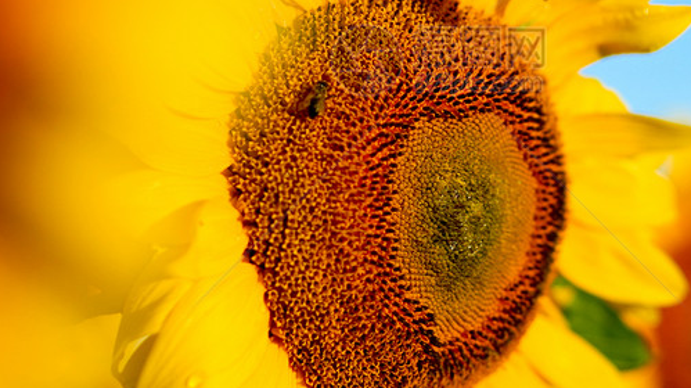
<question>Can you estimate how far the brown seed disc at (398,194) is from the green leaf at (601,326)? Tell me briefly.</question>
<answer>Somewhere around 0.129 m.</answer>
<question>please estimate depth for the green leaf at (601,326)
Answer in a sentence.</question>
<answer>The camera is 0.525 m from the green leaf at (601,326).</answer>
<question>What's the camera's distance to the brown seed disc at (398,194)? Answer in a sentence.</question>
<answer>I'd say 0.435 m.</answer>
